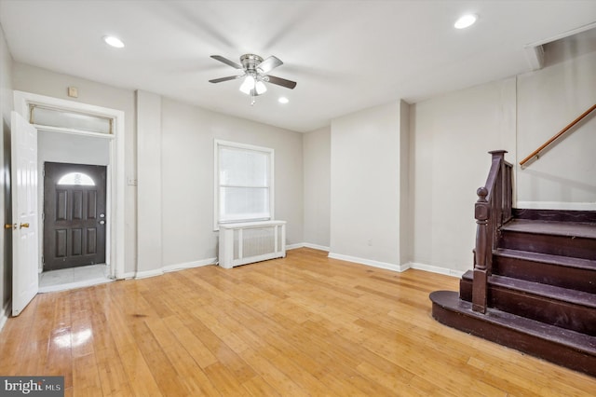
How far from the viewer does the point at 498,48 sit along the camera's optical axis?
9.42 ft

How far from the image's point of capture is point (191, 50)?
2928 millimetres

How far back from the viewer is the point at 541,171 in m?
3.35

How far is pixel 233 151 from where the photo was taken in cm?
534

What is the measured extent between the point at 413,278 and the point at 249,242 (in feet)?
9.50

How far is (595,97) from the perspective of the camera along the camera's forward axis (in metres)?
3.01

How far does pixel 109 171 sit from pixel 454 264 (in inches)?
224

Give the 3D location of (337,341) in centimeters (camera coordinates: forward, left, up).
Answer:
(221, -34, -124)

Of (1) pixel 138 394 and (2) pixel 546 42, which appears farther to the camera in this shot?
(2) pixel 546 42

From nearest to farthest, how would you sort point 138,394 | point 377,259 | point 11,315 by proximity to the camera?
point 138,394 → point 11,315 → point 377,259

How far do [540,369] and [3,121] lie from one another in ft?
17.5

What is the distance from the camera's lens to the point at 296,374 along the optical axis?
1.81 m

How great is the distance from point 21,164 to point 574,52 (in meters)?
6.55

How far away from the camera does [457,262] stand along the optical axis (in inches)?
158

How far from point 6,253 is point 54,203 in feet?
7.74

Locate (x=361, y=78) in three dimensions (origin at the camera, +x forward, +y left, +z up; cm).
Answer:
(360, -90, 169)

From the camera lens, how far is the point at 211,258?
4867mm

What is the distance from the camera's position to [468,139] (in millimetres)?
3928

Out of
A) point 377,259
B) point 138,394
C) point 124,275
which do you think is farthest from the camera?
point 377,259

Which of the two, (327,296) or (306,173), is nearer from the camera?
(327,296)

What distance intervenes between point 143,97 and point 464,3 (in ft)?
14.0

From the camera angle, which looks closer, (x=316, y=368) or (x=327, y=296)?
(x=316, y=368)

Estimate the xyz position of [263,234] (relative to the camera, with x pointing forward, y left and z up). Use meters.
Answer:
(5.14, 0.70, -0.72)
